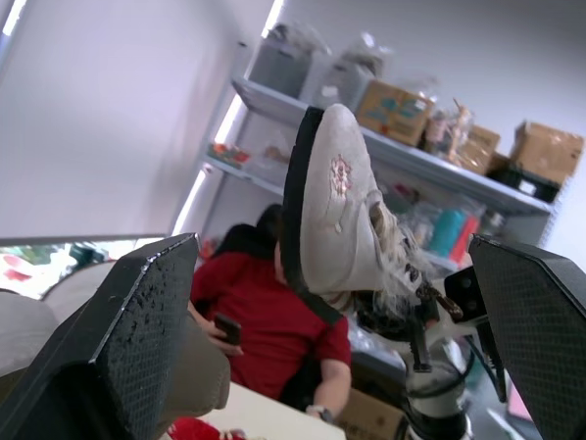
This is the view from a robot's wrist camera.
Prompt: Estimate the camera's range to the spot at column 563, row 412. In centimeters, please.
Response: 6.8

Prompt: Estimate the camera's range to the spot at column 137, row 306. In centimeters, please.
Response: 6.9

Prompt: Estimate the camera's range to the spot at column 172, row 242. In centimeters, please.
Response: 8.9

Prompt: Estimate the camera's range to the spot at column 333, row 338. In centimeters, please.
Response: 110.0

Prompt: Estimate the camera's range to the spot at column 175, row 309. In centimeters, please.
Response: 8.8

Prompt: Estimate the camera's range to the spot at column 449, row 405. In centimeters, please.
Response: 40.6

